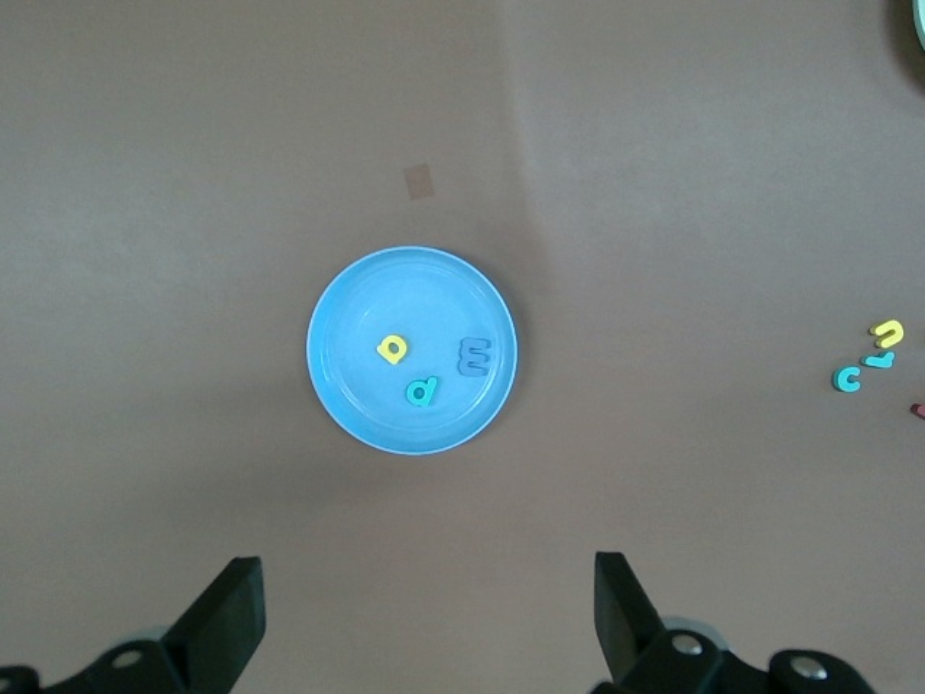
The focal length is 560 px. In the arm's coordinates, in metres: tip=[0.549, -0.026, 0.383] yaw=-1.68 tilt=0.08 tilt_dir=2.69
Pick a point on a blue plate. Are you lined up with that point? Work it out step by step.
Blue plate: at (412, 339)
Where the gripper would land: (467, 352)
Gap right in the picture ≈ -0.052 m
Gap up in the picture ≈ 0.013 m
Picture right, in the arm's axes = (cos(yaw), sin(yaw)) = (cos(-1.68), sin(-1.68)) = (-0.109, -0.994)
Picture up, in the arm's axes = (-sin(yaw), cos(yaw)) = (0.994, -0.109)
Move = gap right × picture right + gap up × picture up = -0.052 × (-0.109, -0.994) + 0.013 × (0.994, -0.109) = (0.019, 0.050) m
Goal = tip + move = (0.549, -0.026) + (0.019, 0.050) = (0.568, 0.024) m
Distance to move = √(0.019² + 0.050²) = 0.053 m
Lined up (within 0.02 m)? 0.053 ≥ 0.02, so no
